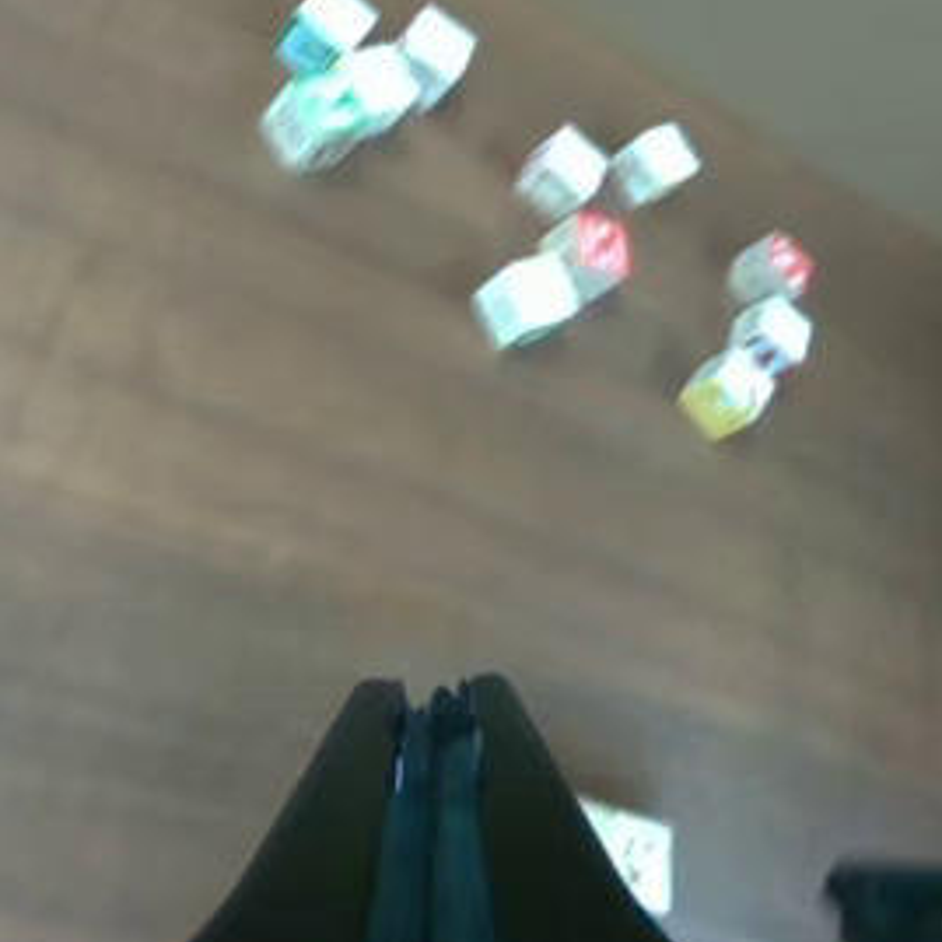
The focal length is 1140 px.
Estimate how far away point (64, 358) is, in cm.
40.4
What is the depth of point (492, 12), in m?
0.628
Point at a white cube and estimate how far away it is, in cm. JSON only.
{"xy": [565, 166], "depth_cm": 56.0}
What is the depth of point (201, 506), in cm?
40.9
